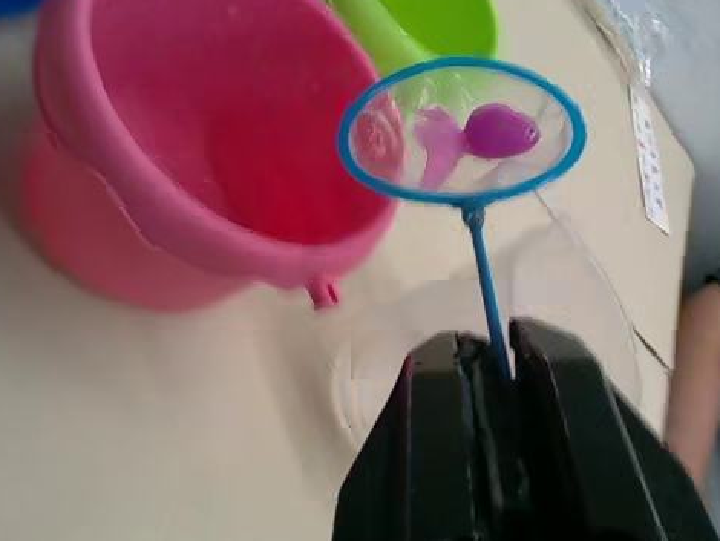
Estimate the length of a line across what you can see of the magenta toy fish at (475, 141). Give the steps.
Physical span ≈ 3.5 cm
Edge pixels: (425, 150), (539, 132)
Span in pixels = √((539 − 425)² + (150 − 132)²) = 115 px
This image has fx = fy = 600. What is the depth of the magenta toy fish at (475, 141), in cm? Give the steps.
Distance from the camera = focal length × physical span / span in pixels = 600 × 3.5 / 115 = 18.3 cm
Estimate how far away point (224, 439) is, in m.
0.246
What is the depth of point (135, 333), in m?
0.233
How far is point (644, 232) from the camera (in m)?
0.652
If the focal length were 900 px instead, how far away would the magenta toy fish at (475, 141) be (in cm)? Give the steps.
Distance from the camera = focal length × physical span / span in pixels = 900 × 3.5 / 115 = 27.4 cm
